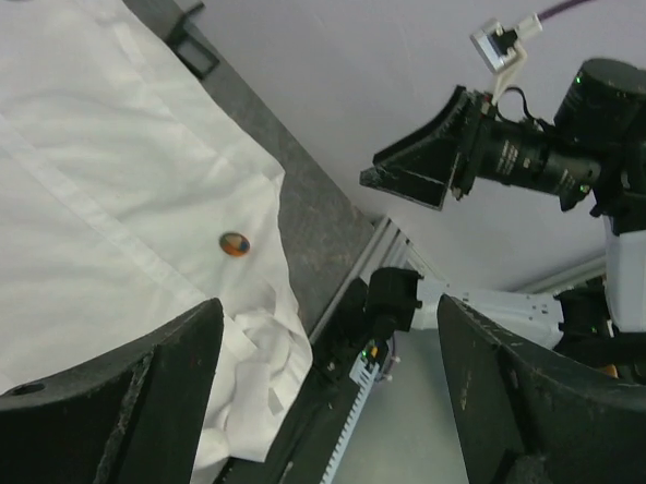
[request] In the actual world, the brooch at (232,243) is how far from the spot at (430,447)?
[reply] ~456 mm
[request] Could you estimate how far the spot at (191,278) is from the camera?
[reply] ~546 mm
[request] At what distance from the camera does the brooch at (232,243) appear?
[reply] ~603 mm
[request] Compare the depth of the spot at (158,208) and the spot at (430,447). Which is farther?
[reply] The spot at (430,447)
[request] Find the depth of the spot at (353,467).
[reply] ~571 mm
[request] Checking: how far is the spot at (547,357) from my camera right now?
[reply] ~96 mm
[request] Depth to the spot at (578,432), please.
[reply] ~62 mm
